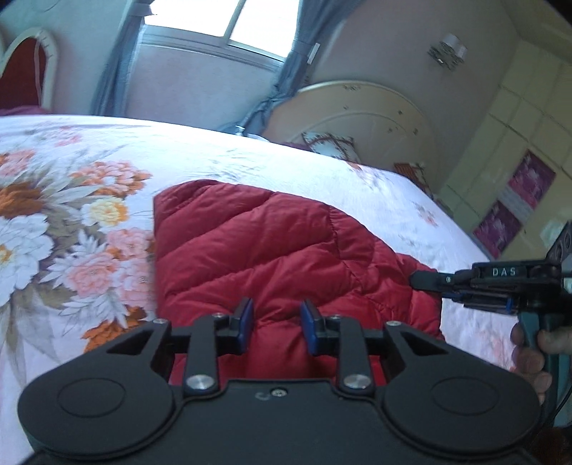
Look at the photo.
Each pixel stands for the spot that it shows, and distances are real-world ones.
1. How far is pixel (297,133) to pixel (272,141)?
154 millimeters
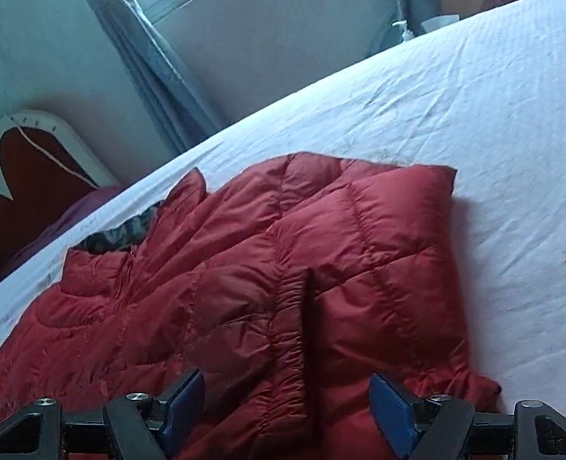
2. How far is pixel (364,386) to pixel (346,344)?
19 millimeters
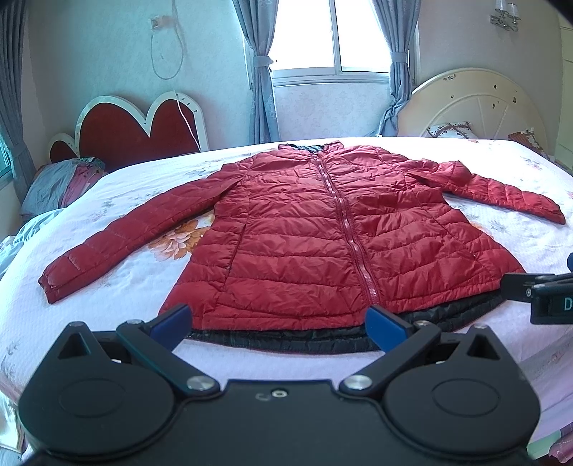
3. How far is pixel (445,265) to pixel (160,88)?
1684 millimeters
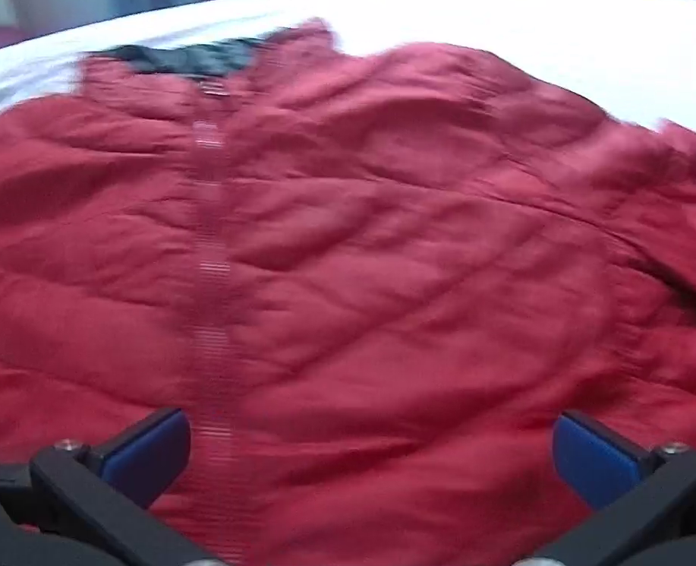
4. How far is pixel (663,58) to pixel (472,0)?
184 millimeters
